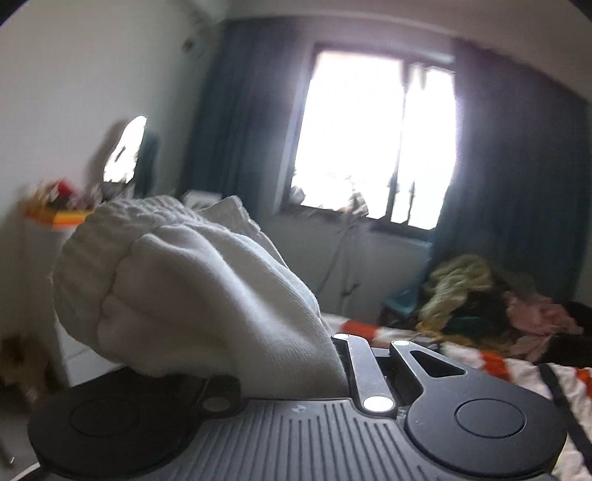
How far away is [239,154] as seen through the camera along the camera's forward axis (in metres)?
1.834

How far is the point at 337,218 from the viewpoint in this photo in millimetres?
1833

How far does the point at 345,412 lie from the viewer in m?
0.059

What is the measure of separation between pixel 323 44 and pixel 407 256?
1.801m

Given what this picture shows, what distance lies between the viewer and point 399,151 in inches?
68.87

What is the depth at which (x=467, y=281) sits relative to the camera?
4.213ft

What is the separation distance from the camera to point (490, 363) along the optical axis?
1.878ft

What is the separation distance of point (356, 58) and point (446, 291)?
184.8 centimetres

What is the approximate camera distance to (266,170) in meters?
1.841

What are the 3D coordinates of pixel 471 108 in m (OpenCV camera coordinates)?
(1.160, -1.003, 1.367)

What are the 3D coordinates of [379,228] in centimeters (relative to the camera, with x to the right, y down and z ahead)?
(55.1, -20.5, 180.0)

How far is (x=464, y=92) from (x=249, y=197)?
169.1 centimetres

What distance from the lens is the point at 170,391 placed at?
0.063m

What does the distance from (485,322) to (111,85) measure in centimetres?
237.8

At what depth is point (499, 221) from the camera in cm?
142.6

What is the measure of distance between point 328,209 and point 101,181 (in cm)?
147.8

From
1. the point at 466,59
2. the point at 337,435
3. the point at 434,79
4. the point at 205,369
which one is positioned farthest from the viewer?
the point at 434,79

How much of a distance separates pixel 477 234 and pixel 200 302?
1.824 m

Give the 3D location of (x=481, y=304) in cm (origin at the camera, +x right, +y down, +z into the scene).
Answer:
(94.9, 23.5, 118.5)

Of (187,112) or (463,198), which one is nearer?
(463,198)

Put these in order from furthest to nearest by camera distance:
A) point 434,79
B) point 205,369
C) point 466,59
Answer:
1. point 434,79
2. point 466,59
3. point 205,369

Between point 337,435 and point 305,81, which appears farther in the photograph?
point 305,81

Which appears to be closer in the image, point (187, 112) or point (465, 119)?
point (465, 119)
